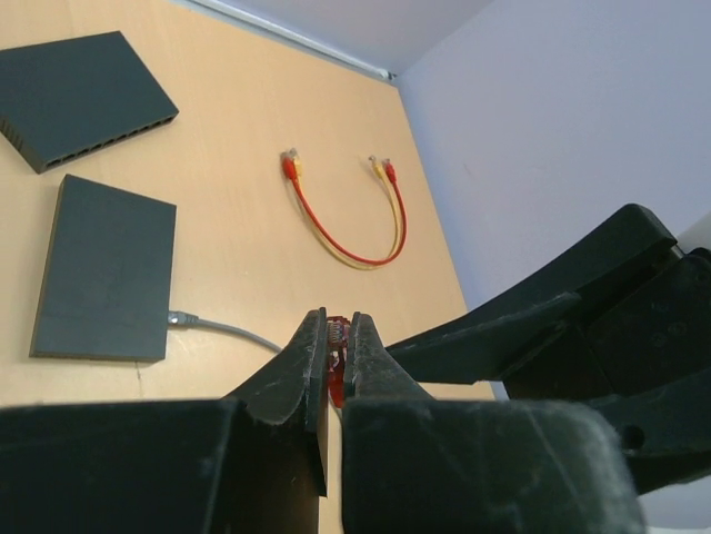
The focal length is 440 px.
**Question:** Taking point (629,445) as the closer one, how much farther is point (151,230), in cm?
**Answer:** 29cm

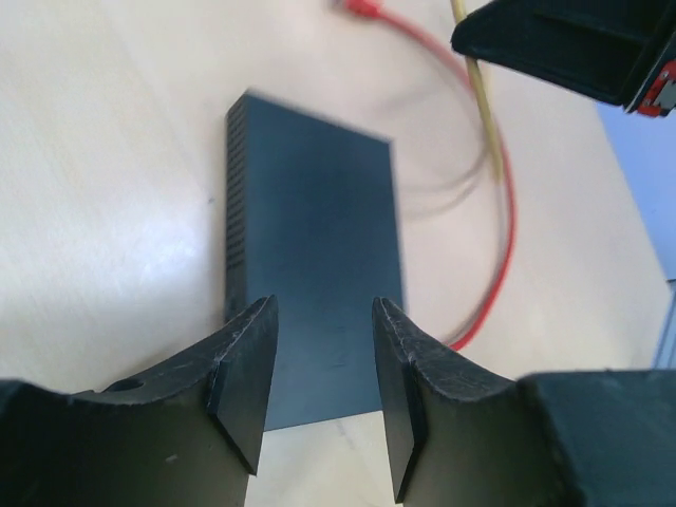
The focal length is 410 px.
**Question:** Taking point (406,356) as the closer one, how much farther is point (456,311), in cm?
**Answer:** 22cm

